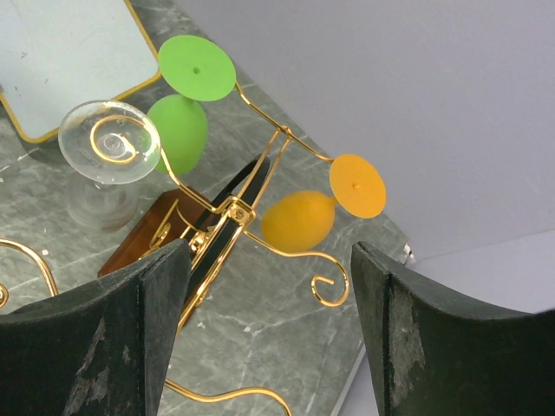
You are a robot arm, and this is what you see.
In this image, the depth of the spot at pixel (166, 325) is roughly 5 inches.
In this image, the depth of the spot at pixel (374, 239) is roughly 28 inches.
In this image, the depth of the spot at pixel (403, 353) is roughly 3 inches.
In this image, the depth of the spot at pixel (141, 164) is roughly 10 inches.
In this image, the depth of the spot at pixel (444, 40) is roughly 18 inches.
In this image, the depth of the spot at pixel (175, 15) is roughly 26 inches.
